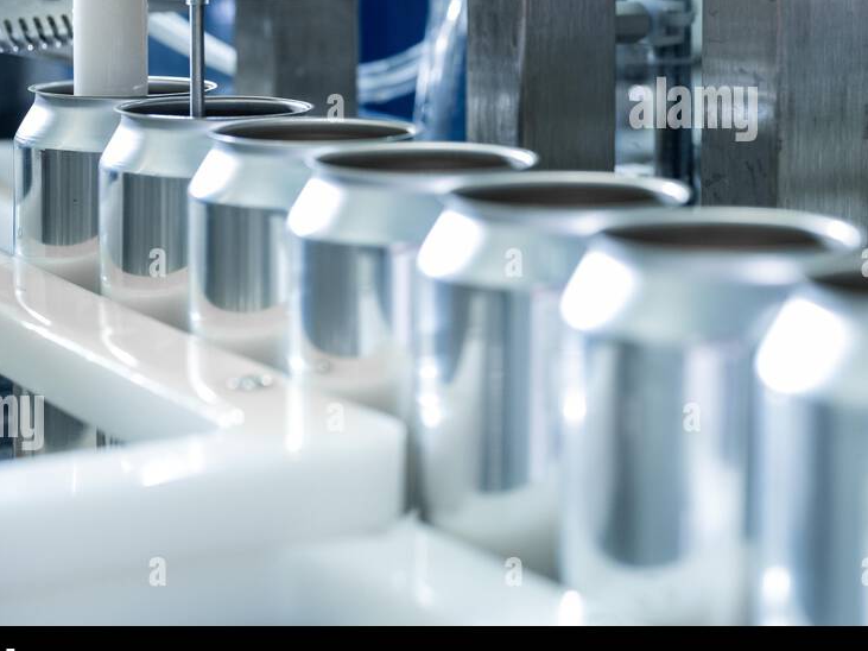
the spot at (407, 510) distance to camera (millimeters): 637
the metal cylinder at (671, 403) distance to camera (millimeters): 569
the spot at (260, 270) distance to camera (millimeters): 689
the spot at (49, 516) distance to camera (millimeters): 603
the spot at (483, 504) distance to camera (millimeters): 620
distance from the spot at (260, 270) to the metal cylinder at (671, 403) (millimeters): 155
